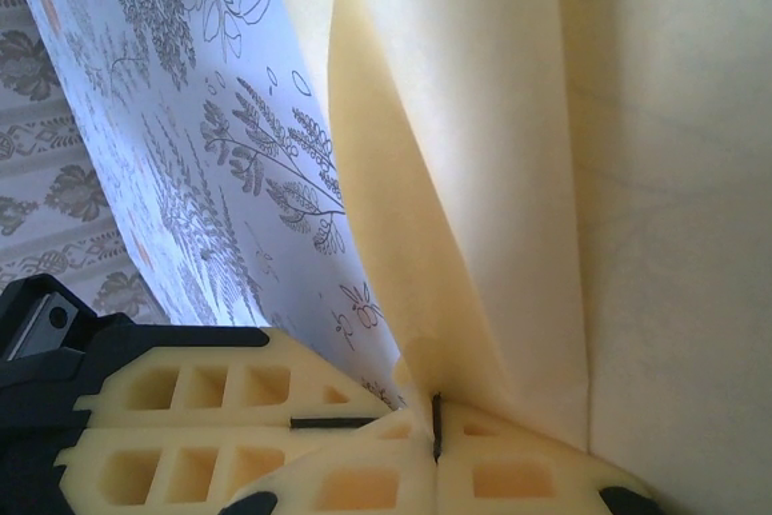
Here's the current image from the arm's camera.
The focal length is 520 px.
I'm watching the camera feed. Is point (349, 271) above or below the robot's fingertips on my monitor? above
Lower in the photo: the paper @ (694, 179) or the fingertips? the fingertips
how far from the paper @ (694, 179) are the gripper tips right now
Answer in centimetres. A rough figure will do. 7
